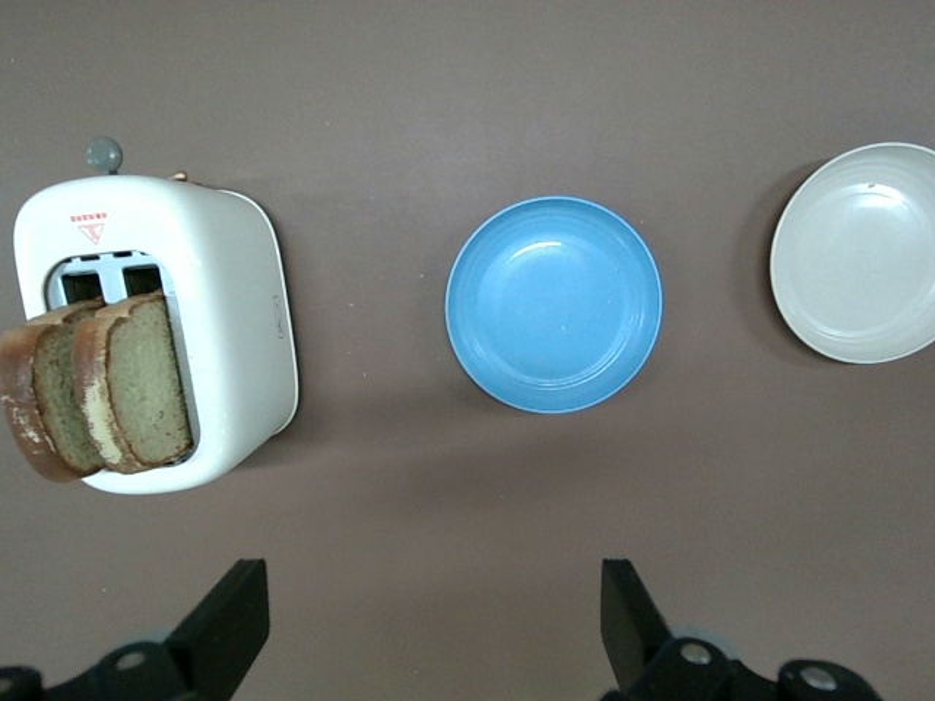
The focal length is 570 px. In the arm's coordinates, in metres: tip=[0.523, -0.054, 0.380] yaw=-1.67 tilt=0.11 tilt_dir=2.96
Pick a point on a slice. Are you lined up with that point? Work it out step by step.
Slice: at (37, 387)
Spot straight below the gripper: (465, 344)
Offset right in the image: about -0.238 m
Offset up in the image: about 0.019 m (measured parallel to the ground, though from here the point appears below the landing spot)
Image right, in the arm's axes = (cos(yaw), sin(yaw)) = (cos(-1.67), sin(-1.67)) = (-0.099, -0.995)
Image up, in the arm's axes = (-sin(yaw), cos(yaw)) = (0.995, -0.099)
Move = offset right * image right + offset up * image up = -0.238 * (-0.099, -0.995) + 0.019 * (0.995, -0.099) = (0.042, 0.235) m
New position = tip + move = (0.523, -0.054) + (0.042, 0.235) = (0.565, 0.181) m
Distance to move = sqrt(0.042^2 + 0.235^2) = 0.239 m
Lined up (within 0.02 m)? 0.239 >= 0.02, so no
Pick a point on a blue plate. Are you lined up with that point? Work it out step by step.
Blue plate: at (552, 300)
Spot straight below the gripper: (465, 344)
Offset right in the image: about 0.084 m
Offset up in the image: about 0.038 m
Image right, in the arm's axes = (cos(yaw), sin(yaw)) = (cos(-1.67), sin(-1.67)) = (-0.099, -0.995)
Image up, in the arm's axes = (-sin(yaw), cos(yaw)) = (0.995, -0.099)
Move = offset right * image right + offset up * image up = 0.084 * (-0.099, -0.995) + 0.038 * (0.995, -0.099) = (0.029, -0.087) m
New position = tip + move = (0.523, -0.054) + (0.029, -0.087) = (0.552, -0.141) m
Distance to move = sqrt(0.029^2 + (-0.087)^2) = 0.092 m
Lined up (within 0.02 m)? 0.092 >= 0.02, so no
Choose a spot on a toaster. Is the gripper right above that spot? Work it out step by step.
Toaster: at (111, 237)
Spot straight below the gripper: (465, 344)
Offset right in the image: about -0.227 m
Offset up in the image: about 0.102 m
Image right, in the arm's axes = (cos(yaw), sin(yaw)) = (cos(-1.67), sin(-1.67)) = (-0.099, -0.995)
Image up, in the arm's axes = (-sin(yaw), cos(yaw)) = (0.995, -0.099)
Move = offset right * image right + offset up * image up = -0.227 * (-0.099, -0.995) + 0.102 * (0.995, -0.099) = (0.124, 0.216) m
New position = tip + move = (0.523, -0.054) + (0.124, 0.216) = (0.647, 0.162) m
Distance to move = sqrt(0.124^2 + 0.216^2) = 0.249 m
Lined up (within 0.02 m)? 0.249 >= 0.02, so no
